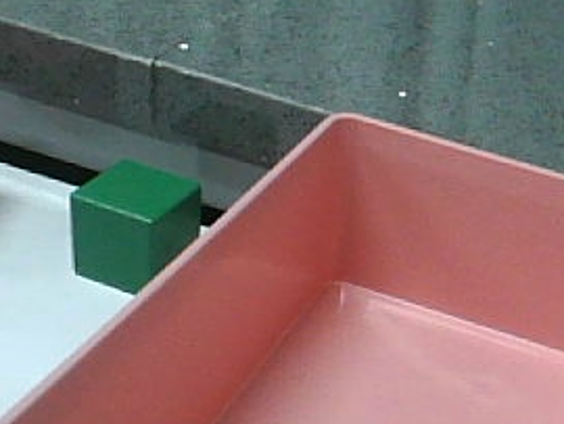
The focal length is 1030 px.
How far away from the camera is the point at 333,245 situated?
1.833ft

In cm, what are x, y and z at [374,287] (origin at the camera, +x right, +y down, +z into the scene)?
(5.1, 4.2, 56.9)

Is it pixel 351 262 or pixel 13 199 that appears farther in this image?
pixel 13 199

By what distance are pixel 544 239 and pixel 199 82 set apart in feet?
0.671

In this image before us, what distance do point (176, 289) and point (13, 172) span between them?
0.286 metres

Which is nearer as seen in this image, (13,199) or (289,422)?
(289,422)

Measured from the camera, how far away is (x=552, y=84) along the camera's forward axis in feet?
2.062

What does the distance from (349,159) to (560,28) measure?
0.266 metres

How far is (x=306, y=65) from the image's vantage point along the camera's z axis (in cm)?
60.3

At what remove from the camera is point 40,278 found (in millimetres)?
569

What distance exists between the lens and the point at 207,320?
0.435 meters

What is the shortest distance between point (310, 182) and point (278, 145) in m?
0.067

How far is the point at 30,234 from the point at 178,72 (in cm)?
12.5

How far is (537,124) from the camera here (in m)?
0.575

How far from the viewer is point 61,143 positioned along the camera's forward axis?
64.1cm

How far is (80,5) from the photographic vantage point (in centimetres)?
64.0

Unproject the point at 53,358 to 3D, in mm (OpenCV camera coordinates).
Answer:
(-109, 71, 514)

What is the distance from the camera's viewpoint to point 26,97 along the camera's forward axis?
631 mm

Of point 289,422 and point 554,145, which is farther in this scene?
point 554,145

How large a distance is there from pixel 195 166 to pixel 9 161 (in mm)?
131

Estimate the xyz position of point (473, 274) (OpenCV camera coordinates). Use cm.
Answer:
(10.1, 3.3, 53.9)

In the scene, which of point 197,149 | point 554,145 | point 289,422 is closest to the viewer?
point 289,422

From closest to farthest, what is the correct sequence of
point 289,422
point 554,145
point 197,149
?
point 289,422, point 554,145, point 197,149
